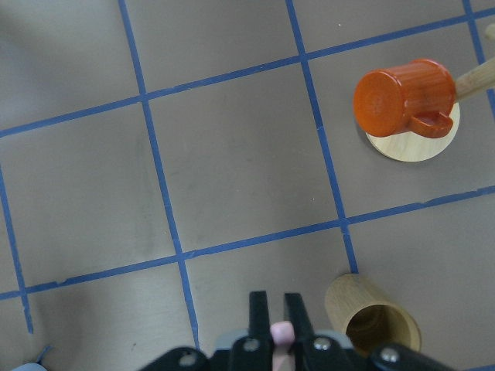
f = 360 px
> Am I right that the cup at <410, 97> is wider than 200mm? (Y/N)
N
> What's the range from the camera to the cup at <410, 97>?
It's 329mm away.
